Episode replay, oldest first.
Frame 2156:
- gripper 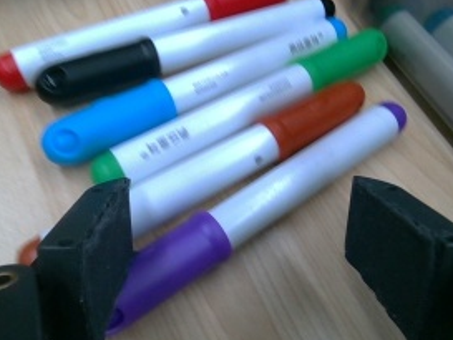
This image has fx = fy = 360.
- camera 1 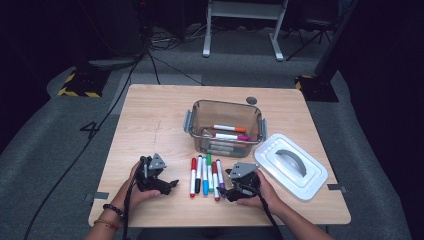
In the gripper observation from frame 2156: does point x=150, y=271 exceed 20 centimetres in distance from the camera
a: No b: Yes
a
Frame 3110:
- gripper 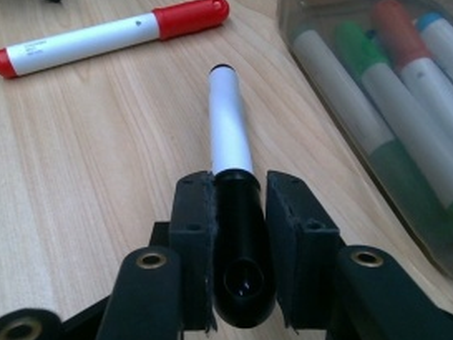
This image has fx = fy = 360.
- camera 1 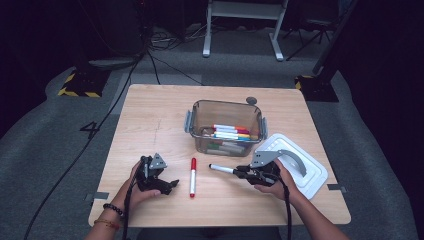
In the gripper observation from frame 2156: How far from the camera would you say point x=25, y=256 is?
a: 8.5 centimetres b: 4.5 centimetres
a
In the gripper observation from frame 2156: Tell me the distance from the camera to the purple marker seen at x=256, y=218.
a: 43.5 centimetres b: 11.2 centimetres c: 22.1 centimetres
b
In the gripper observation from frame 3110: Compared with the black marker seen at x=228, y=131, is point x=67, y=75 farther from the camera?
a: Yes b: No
a
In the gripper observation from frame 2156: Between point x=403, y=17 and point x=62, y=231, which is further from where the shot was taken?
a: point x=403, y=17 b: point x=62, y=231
a
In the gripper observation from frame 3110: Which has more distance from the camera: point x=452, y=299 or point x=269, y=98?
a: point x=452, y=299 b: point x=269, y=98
b
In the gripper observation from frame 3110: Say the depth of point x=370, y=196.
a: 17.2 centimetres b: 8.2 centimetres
a
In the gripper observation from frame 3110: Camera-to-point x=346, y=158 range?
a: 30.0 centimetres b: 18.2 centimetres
b
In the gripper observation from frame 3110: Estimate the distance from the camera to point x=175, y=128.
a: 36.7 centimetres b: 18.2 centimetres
b
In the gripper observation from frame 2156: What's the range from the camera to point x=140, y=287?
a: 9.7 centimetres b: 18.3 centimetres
a
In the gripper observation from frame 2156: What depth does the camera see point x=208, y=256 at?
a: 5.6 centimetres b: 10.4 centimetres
b
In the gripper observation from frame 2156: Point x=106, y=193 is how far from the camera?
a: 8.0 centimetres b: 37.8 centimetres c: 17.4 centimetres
a
